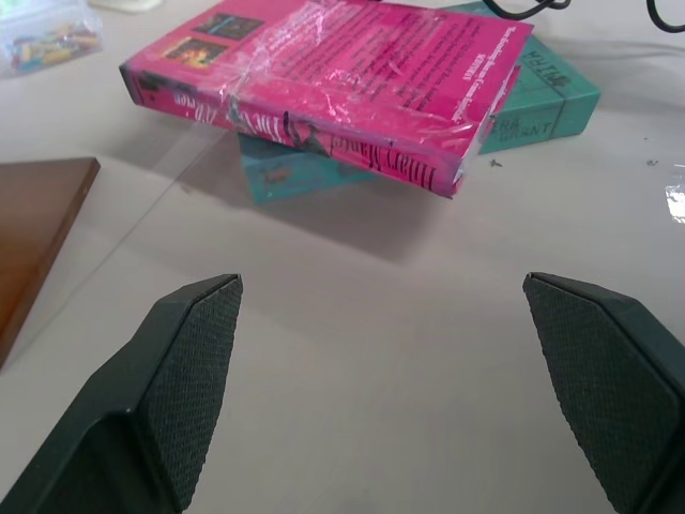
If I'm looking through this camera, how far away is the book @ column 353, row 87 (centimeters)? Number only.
24.6
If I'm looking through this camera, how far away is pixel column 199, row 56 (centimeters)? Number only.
27.6
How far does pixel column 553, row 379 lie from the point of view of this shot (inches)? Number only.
3.5
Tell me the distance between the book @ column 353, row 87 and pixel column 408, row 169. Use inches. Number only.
2.7
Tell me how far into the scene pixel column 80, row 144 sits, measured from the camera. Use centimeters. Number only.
32.1
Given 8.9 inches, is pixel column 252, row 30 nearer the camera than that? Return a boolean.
false
